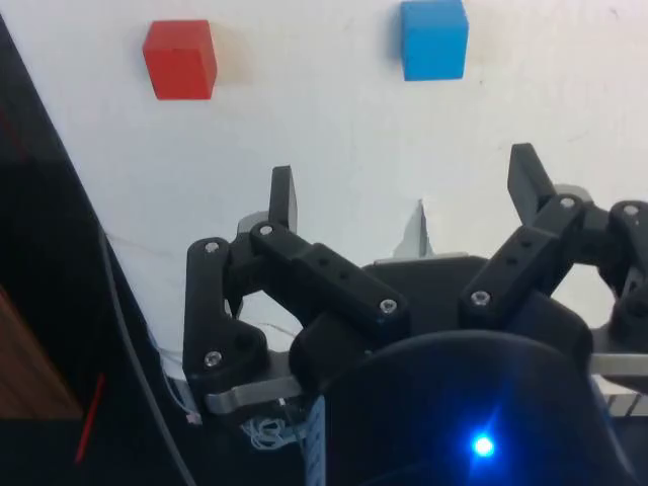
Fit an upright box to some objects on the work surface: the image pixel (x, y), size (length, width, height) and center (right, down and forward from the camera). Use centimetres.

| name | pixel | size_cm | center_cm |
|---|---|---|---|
| red cube | [180, 60] | [5.2, 4.8, 4.9] | [-12.2, -16.3, 54.6] |

